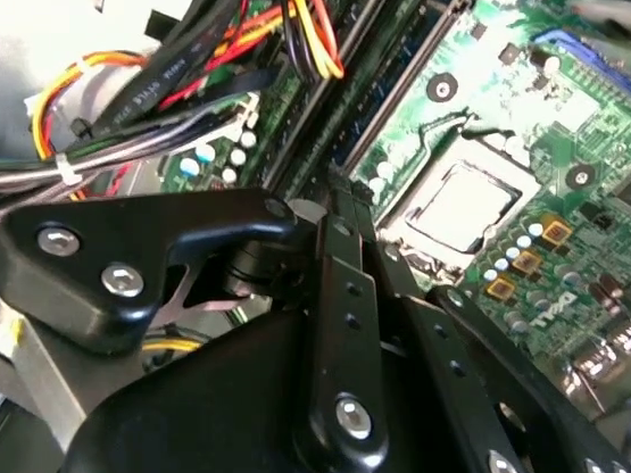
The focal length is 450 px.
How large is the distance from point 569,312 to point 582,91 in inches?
4.59

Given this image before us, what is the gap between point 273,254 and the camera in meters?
0.110

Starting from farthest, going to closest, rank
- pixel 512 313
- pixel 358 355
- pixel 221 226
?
pixel 512 313, pixel 221 226, pixel 358 355

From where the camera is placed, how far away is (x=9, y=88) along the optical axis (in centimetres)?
18.8

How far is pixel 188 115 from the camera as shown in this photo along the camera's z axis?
0.125 meters

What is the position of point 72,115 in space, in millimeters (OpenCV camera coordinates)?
(-106, -53, 192)

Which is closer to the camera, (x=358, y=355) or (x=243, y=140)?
(x=358, y=355)

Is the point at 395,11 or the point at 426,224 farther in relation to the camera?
the point at 426,224

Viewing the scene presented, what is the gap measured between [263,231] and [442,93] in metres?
0.104

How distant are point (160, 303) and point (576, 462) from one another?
79 mm

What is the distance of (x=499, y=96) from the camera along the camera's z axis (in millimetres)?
173

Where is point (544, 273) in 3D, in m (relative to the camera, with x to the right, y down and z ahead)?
(0.111, 0.018, 0.221)

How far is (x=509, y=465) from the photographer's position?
68 mm

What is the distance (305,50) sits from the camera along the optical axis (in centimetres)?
10.4

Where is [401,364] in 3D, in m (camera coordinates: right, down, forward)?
(0.017, 0.025, 0.090)

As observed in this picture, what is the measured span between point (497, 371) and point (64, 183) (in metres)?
0.124

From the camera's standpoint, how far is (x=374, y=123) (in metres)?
0.171

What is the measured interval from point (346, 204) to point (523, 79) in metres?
0.087

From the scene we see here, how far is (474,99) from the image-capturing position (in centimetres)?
17.4

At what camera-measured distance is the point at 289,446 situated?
64 mm

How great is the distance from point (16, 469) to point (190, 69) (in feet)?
0.658

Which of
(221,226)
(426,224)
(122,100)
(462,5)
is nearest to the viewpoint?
(221,226)

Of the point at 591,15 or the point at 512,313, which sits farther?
the point at 512,313
